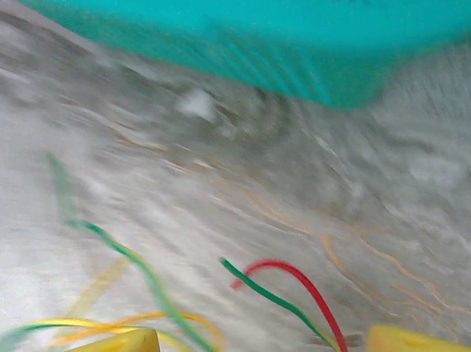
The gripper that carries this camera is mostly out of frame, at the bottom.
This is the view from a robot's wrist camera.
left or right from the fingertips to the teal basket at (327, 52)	Right
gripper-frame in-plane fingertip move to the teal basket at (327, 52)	Right 1.4 cm, then up 7.1 cm
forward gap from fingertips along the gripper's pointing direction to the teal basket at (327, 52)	1.5 cm
